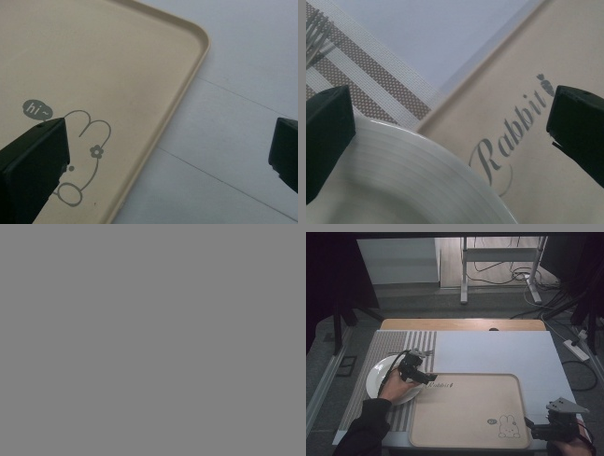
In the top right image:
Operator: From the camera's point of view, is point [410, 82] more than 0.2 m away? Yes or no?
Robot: no
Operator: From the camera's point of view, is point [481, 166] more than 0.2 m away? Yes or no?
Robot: no
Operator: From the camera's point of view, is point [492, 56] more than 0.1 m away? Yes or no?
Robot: yes
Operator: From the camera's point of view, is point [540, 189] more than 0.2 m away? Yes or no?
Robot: no
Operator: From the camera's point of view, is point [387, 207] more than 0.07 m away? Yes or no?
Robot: yes
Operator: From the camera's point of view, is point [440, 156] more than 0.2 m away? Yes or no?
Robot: no
